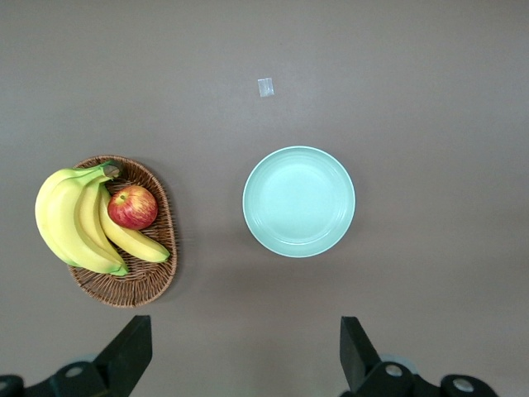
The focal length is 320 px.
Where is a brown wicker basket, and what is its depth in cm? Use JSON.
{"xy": [147, 280], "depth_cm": 60.2}
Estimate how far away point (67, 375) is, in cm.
10.0
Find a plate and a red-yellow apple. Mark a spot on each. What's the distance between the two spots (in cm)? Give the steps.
Plate: at (298, 196), depth: about 58.0 cm
Red-yellow apple: at (133, 207), depth: about 52.5 cm
Gap across the image: about 27.8 cm
Depth gap = 58.0 - 52.5 = 5.5 cm
Total distance = sqrt(gap across the image^2 + depth gap^2) = sqrt(27.8^2 + 5.5^2) = 28.3 cm
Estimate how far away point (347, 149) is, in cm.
57.1
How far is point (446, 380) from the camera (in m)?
0.099
